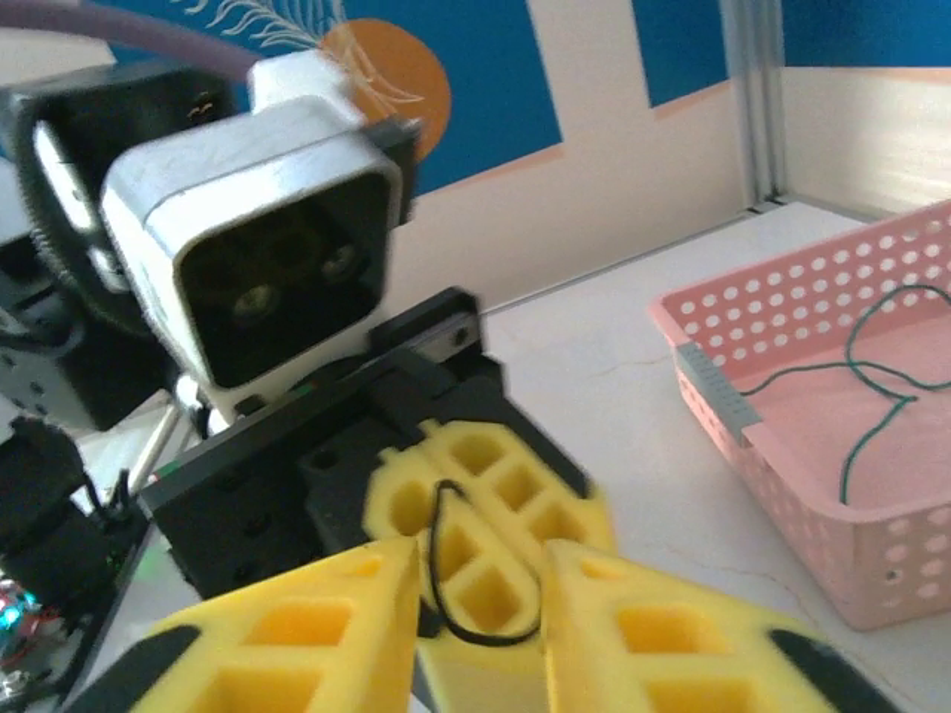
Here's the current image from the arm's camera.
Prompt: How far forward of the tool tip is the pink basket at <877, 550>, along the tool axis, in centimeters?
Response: About 9.3 centimeters along the axis.

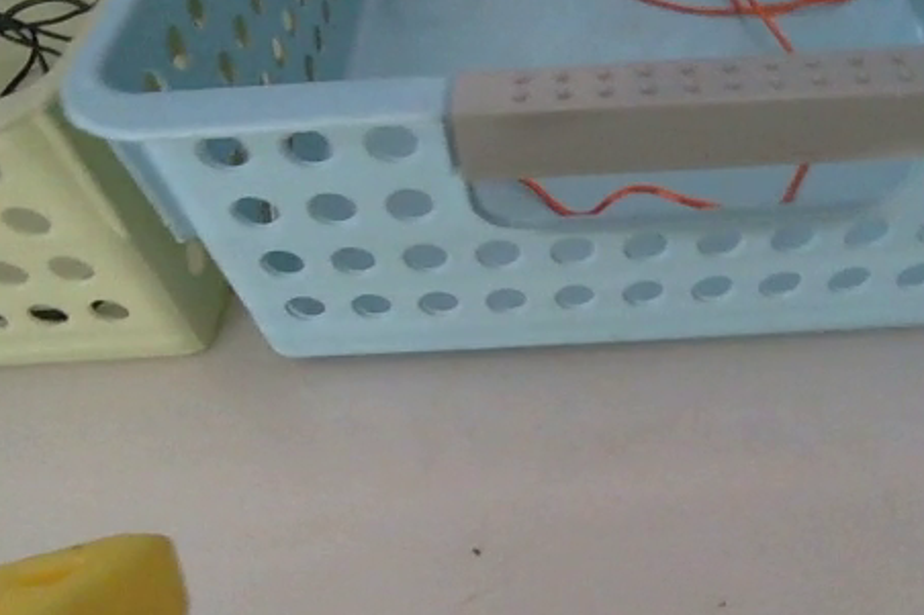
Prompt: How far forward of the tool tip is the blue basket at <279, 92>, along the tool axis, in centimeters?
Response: About 5.5 centimeters along the axis.

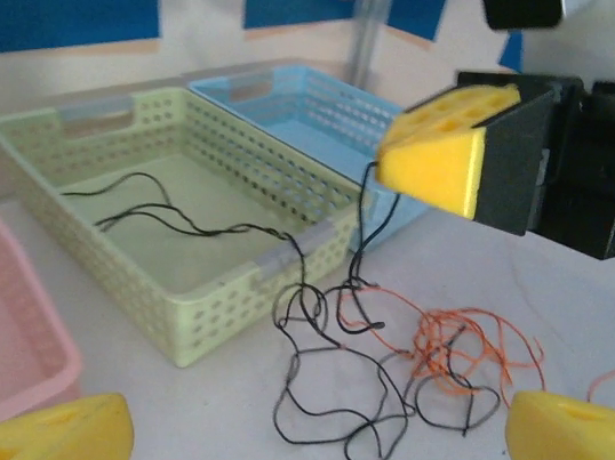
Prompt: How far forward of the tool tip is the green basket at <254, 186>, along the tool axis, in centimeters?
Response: About 40.6 centimeters along the axis.

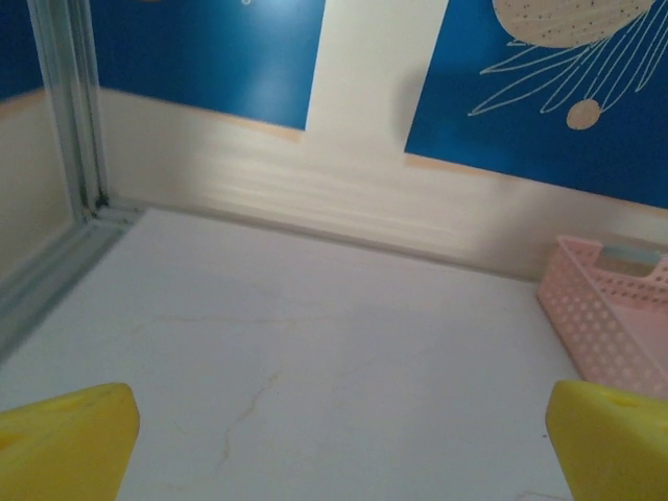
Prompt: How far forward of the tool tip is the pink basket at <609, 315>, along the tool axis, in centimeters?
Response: About 25.2 centimeters along the axis.

